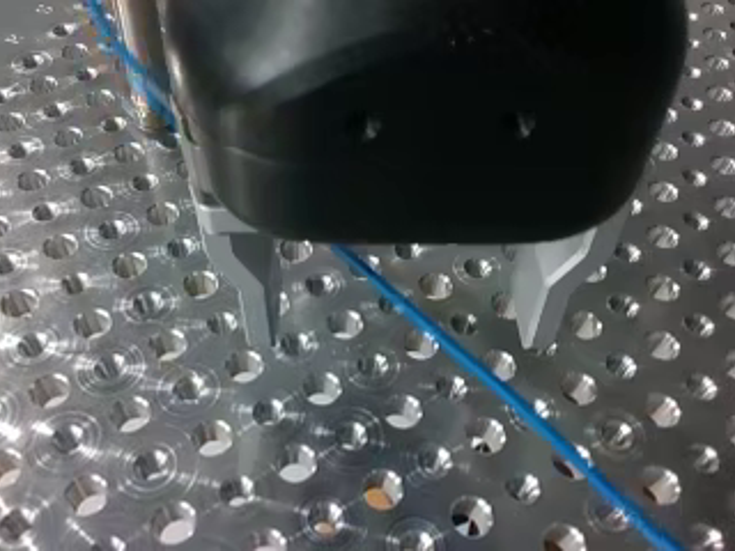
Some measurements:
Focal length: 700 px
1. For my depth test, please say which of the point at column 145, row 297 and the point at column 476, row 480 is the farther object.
For the point at column 145, row 297 versus the point at column 476, row 480, the deeper object is the point at column 145, row 297.
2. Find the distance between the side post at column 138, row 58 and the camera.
The distance between the lens and the side post at column 138, row 58 is 20.6 cm.
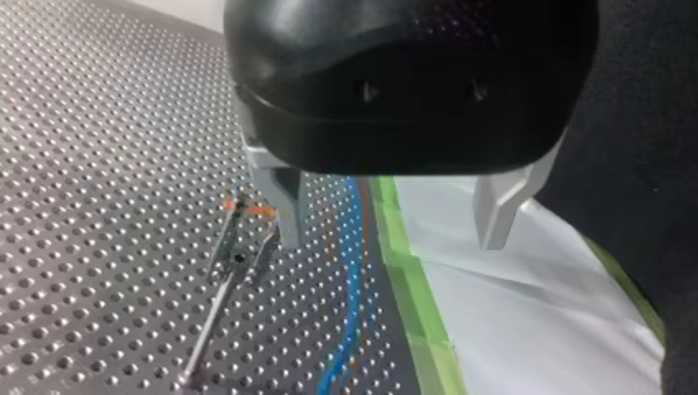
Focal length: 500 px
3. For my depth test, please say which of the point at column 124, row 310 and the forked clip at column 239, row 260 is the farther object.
For the point at column 124, row 310 versus the forked clip at column 239, row 260, the deeper object is the point at column 124, row 310.
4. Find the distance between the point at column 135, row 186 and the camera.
The distance between the lens and the point at column 135, row 186 is 47.6 cm.
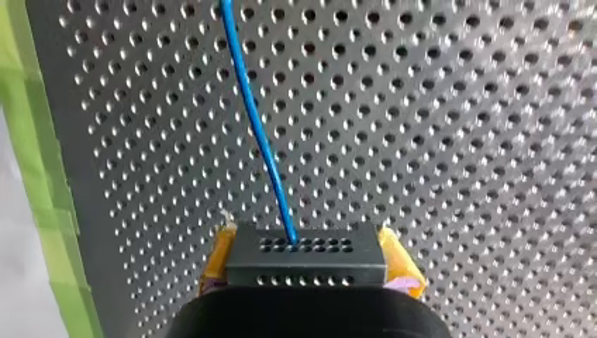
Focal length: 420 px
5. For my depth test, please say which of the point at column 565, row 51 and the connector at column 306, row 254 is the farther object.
For the point at column 565, row 51 versus the connector at column 306, row 254, the deeper object is the point at column 565, row 51.
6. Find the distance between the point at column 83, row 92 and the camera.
The distance between the lens and the point at column 83, row 92 is 32.0 cm.
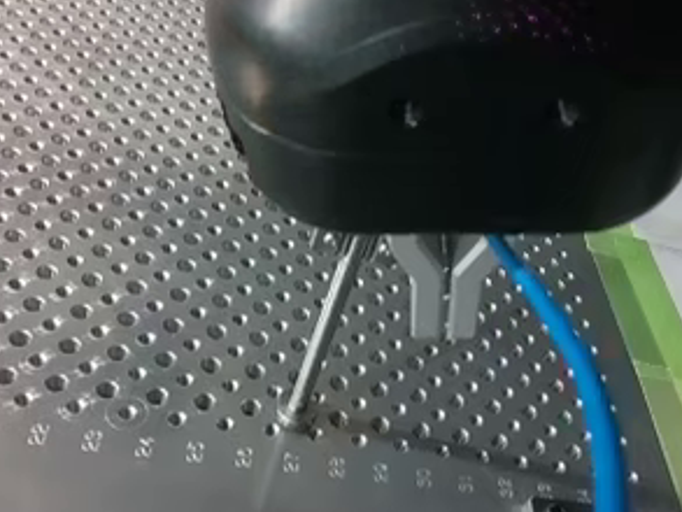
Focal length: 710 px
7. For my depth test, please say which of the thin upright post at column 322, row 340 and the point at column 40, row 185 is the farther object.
For the thin upright post at column 322, row 340 versus the point at column 40, row 185, the deeper object is the point at column 40, row 185.
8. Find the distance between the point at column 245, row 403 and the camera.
The distance between the lens and the point at column 245, row 403 is 31.8 cm.
